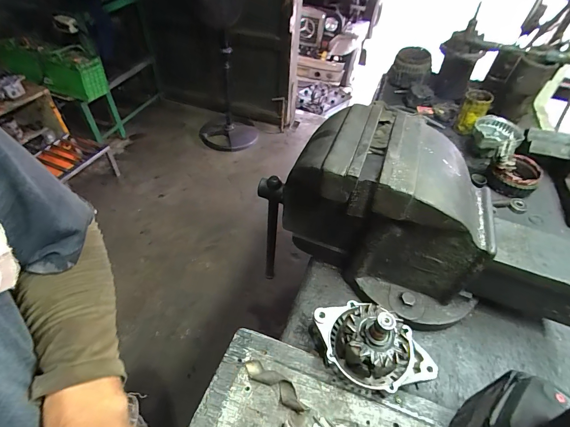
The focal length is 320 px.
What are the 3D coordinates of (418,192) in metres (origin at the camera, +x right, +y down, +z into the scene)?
(0.166, -0.026, 0.393)

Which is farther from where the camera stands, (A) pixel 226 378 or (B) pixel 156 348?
(B) pixel 156 348

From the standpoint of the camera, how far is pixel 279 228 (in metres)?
1.609

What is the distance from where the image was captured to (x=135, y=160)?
219.1 centimetres

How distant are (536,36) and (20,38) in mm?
2415

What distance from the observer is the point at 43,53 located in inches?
67.81

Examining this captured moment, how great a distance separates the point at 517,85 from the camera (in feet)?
3.037

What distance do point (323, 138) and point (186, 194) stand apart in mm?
1693

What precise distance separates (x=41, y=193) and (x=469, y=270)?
535 mm

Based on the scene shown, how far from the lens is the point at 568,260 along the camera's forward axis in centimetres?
48.9

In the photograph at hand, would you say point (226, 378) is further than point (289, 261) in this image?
No

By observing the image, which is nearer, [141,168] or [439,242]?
[439,242]

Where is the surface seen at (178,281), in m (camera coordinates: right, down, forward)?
(-0.525, 0.339, 1.557)

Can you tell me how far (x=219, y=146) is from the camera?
7.663 feet

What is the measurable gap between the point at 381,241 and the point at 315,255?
159mm

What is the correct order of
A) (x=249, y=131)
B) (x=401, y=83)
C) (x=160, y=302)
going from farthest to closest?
(x=249, y=131), (x=160, y=302), (x=401, y=83)

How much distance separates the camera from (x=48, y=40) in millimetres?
1745

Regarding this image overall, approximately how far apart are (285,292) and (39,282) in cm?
125.7

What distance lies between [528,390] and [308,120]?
8.548 feet

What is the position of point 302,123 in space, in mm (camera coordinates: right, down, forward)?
(148, -762, 2680)

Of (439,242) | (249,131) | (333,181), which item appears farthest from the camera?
(249,131)

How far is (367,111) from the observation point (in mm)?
519

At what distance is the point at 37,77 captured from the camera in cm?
178.8
